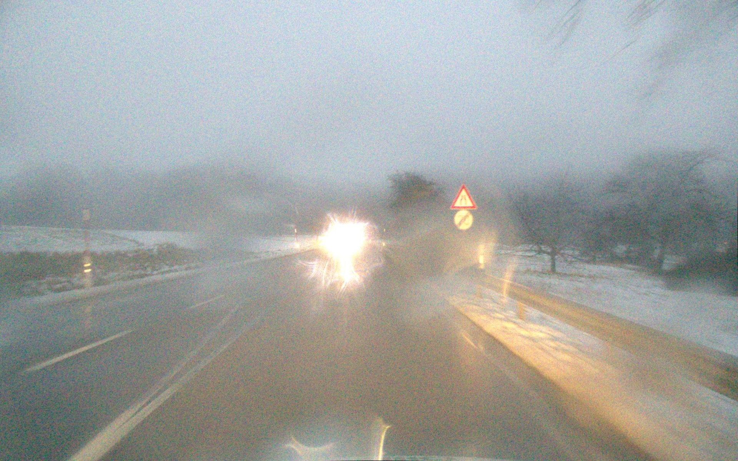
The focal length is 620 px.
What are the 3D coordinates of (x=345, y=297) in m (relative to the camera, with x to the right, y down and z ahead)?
(-0.67, 1.55, 14.21)

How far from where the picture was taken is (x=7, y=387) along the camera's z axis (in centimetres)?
626

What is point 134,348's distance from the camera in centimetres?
825

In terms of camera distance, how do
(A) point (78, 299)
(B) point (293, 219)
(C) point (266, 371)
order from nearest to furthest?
(C) point (266, 371) < (A) point (78, 299) < (B) point (293, 219)

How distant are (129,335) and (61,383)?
284cm

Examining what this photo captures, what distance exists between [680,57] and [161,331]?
7845 millimetres

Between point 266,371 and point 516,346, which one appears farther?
point 516,346

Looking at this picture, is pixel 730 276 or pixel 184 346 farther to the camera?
pixel 730 276

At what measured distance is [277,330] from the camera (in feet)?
31.3

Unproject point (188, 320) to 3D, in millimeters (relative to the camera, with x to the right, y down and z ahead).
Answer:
(-3176, 1532, 10592)

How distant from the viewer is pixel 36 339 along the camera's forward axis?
348 inches

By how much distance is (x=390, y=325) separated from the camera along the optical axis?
10.1 metres

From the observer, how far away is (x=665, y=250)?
5232cm

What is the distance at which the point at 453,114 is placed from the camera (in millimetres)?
18601

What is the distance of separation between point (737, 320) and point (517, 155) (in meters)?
8.89

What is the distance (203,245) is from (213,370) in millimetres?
37233

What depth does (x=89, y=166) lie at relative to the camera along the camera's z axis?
17.9 metres

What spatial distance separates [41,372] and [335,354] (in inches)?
133

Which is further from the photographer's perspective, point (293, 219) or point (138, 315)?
point (293, 219)

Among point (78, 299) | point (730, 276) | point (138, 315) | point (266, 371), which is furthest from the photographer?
point (730, 276)

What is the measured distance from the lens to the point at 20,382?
638 cm

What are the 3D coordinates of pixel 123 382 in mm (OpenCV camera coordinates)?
(-2593, 1531, 6405)

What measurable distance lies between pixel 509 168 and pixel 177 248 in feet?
81.9
